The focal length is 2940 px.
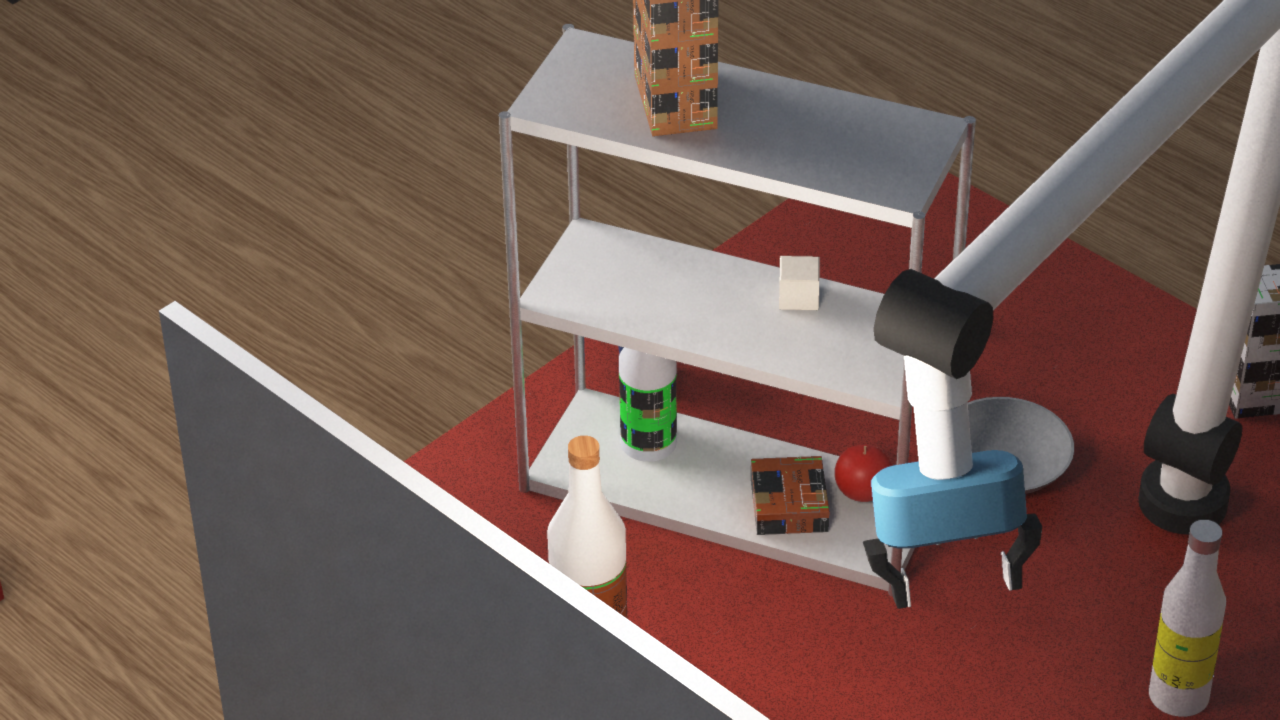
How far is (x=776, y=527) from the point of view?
10.124ft

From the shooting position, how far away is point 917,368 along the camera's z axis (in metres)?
2.537

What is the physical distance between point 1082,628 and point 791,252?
2.176 ft

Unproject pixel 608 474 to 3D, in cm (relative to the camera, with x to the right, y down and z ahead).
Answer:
(-3.4, 12.3, 316.4)

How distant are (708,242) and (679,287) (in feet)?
6.307

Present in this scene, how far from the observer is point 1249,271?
115.57 inches

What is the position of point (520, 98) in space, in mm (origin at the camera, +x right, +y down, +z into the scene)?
(-116, -254, 2855)

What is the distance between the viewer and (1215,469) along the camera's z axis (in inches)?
120.03

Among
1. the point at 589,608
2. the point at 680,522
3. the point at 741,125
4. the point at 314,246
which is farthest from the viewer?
the point at 314,246

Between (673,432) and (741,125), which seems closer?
(741,125)

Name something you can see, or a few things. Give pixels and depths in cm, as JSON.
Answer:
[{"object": "bottle", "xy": [647, 405], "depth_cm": 312.2}, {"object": "cube", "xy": [799, 283], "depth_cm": 296.4}]

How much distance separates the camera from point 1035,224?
8.433 feet

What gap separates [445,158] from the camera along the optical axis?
511.3 centimetres

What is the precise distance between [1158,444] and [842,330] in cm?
36.8

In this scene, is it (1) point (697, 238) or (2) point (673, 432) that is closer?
(2) point (673, 432)

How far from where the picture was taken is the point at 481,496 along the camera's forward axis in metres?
3.165

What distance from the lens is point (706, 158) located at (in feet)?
9.126

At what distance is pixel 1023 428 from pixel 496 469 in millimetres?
576
